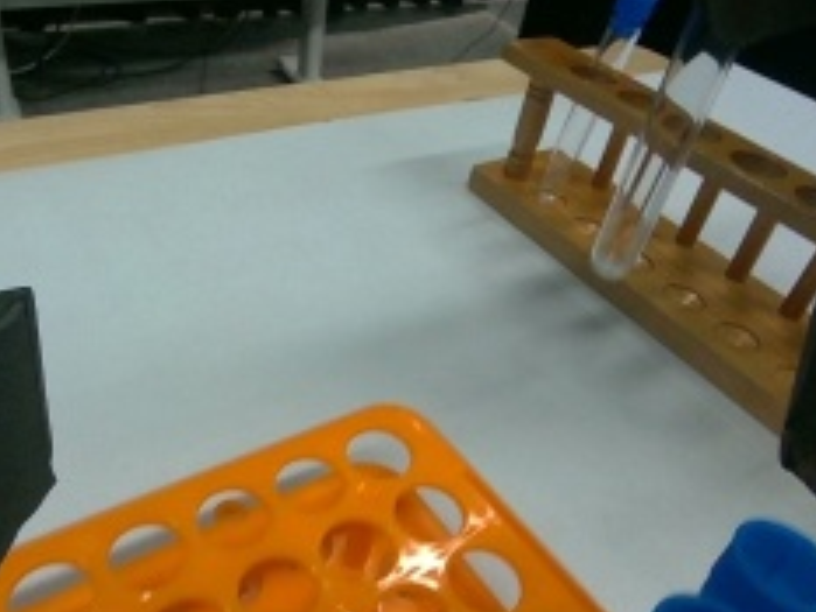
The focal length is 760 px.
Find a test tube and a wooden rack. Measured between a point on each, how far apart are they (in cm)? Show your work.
Test tube: at (635, 1), depth ≈ 33.2 cm
Wooden rack: at (726, 319), depth ≈ 33.7 cm
Difference across the image ≈ 14.6 cm
Depth difference = 33.7 - 33.2 = 0.5 cm
Total distance = sqrt(difference across the image^2 + depth difference^2) = sqrt(14.6^2 + 0.5^2) = 14.6 cm
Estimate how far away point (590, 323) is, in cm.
34.9
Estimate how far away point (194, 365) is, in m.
0.300
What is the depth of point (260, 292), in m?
0.341
